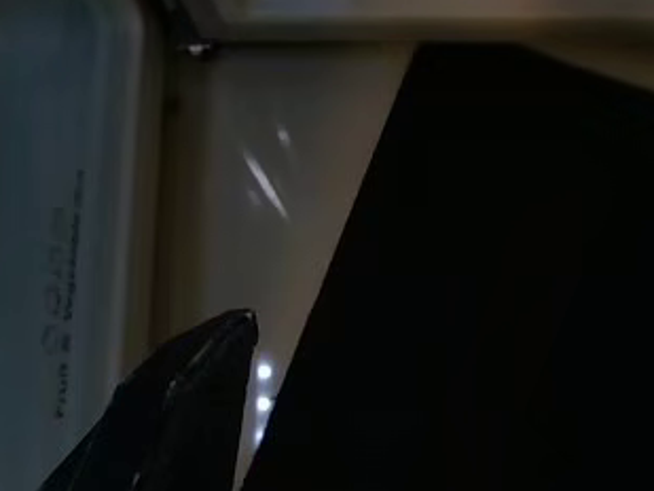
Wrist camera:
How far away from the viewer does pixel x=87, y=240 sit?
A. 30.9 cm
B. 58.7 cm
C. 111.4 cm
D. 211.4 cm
B
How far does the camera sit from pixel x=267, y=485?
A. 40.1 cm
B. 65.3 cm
B
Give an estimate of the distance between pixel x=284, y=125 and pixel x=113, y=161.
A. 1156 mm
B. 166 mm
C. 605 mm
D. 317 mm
B
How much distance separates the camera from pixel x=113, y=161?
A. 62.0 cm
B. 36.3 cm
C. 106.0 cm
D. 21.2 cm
A
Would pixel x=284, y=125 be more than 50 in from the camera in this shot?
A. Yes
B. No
B
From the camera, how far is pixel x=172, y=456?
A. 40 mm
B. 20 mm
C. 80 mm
C
